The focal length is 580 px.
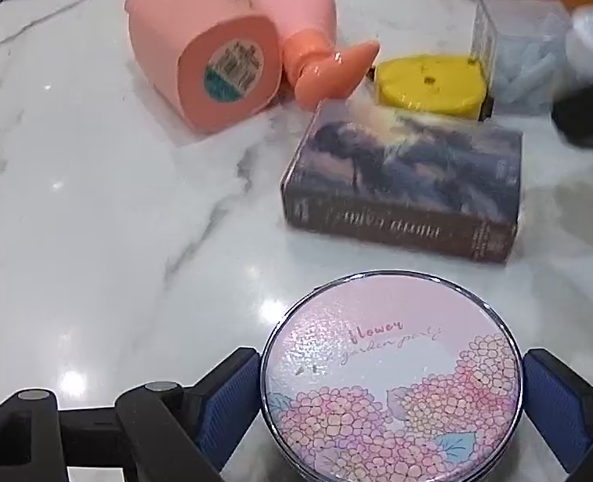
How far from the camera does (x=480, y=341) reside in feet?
0.506

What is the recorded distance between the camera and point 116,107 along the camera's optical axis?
312 millimetres

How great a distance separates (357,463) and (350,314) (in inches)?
1.77

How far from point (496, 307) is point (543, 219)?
5.5 cm

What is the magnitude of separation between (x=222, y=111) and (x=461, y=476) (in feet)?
0.691

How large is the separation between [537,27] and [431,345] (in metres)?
0.191

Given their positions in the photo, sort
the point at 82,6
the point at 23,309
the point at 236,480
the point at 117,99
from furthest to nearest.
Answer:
the point at 82,6 > the point at 117,99 > the point at 23,309 > the point at 236,480

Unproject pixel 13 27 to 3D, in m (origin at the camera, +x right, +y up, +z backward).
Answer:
(-0.223, 0.157, -0.389)

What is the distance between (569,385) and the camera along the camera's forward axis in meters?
0.117

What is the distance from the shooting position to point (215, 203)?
25.8 centimetres

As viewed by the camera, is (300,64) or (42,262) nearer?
(42,262)

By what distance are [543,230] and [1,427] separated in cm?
21.7

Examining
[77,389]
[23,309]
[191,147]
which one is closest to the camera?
[77,389]

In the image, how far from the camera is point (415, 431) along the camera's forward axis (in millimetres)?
141

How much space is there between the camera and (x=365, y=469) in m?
0.136

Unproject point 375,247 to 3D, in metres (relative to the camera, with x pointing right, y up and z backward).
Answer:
(0.032, -0.003, -0.235)

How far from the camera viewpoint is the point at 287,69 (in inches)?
11.08

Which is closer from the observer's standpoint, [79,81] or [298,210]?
[298,210]

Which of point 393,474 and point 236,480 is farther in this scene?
point 236,480

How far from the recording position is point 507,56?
0.263 meters

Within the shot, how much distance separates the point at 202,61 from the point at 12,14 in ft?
0.845

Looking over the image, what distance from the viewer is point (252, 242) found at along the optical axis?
241 mm

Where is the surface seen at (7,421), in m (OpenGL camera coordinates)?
(-0.052, -0.031, -0.090)
